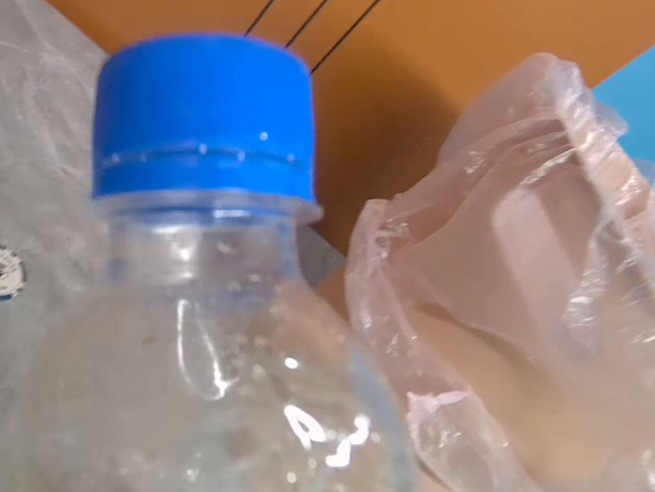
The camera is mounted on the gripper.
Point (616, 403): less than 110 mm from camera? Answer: no
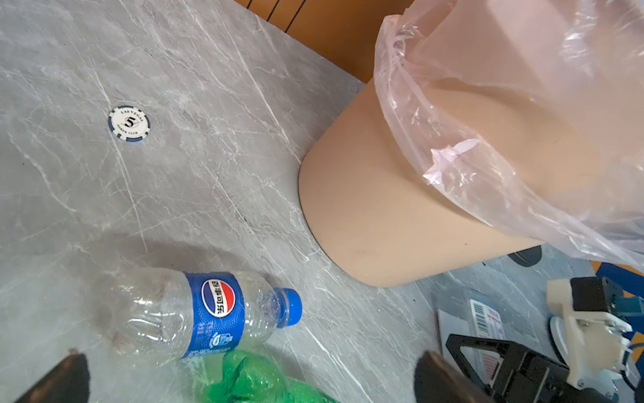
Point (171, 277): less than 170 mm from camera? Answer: no
